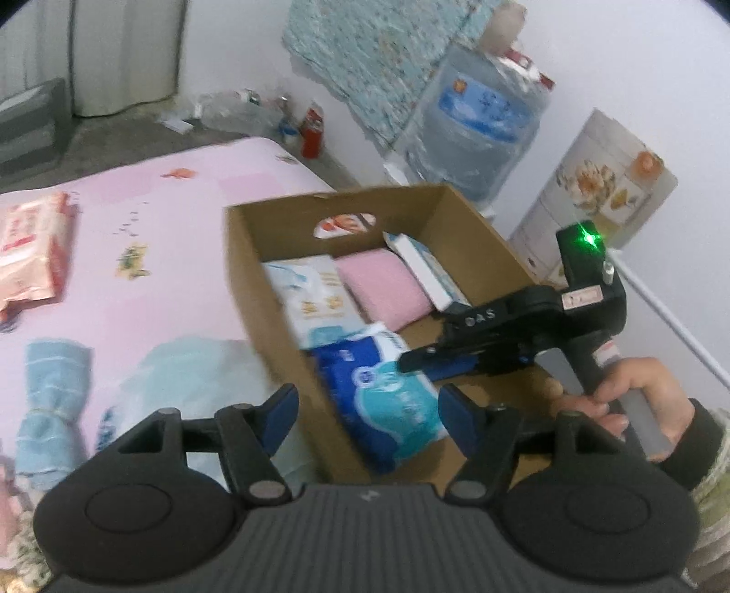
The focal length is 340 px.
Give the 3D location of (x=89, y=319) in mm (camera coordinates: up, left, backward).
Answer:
(-12, 320, -289)

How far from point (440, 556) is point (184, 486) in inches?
1.98

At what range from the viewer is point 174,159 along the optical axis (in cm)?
49.6

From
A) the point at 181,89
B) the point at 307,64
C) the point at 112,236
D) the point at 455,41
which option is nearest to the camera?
the point at 112,236

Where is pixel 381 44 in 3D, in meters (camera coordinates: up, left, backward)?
(1.020, -0.046, -1.014)

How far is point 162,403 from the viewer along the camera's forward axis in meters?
0.179

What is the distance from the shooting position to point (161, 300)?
1.103 ft

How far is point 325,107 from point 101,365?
1.615m

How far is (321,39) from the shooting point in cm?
123.6

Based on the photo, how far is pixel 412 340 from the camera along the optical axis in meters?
0.402

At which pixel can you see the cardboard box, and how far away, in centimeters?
[461,214], 42.3 centimeters

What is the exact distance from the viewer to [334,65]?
1.258 meters

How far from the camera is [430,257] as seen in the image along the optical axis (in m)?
0.447

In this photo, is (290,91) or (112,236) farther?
(290,91)

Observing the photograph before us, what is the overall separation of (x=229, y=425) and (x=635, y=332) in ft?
2.965

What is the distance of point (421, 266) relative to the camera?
410mm

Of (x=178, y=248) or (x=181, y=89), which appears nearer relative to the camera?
(x=178, y=248)

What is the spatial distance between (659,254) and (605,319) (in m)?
0.622
